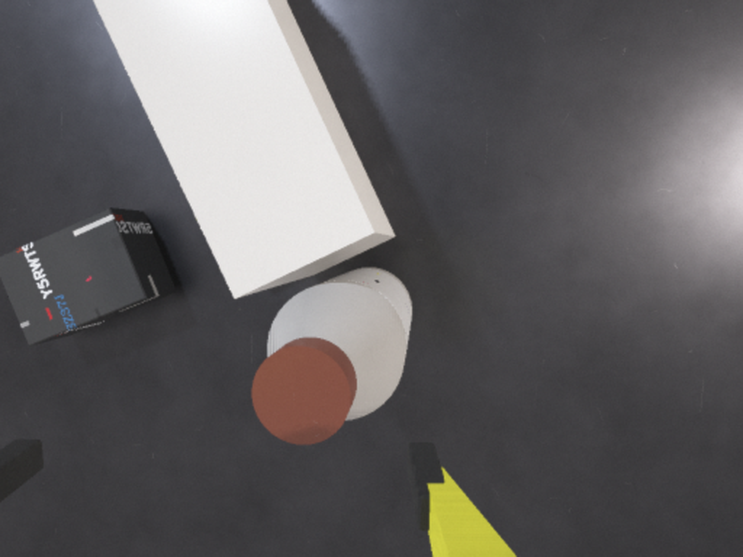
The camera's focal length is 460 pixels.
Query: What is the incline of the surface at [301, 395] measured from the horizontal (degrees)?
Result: 0 degrees
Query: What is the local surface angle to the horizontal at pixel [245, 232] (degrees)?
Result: 0 degrees
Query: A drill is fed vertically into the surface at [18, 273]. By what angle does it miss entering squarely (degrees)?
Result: 0 degrees
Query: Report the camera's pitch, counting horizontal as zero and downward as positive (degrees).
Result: 82 degrees
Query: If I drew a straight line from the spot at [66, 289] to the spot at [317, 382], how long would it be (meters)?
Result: 0.238 metres
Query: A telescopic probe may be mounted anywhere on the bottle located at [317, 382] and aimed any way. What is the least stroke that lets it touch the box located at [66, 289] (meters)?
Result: 0.107 metres
